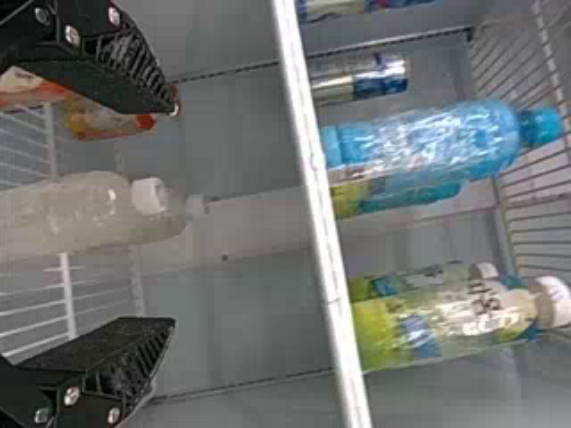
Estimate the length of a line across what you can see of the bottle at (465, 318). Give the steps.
True span ≈ 5.4 cm
Edge pixels: (458, 283), (472, 353)
Span in the image = √((472 - 458)² + (353 - 283)²) = 71 px
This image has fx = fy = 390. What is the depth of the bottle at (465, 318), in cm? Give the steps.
Depth = focal length · true span / span in the image = 390 · 5.4 / 71 = 29.7 cm
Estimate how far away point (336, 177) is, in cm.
29.8
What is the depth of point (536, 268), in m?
0.562
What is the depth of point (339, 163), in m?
0.297
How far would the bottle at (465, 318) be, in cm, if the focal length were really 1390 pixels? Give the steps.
Depth = focal length · true span / span in the image = 1390 · 5.4 / 71 = 105.7 cm
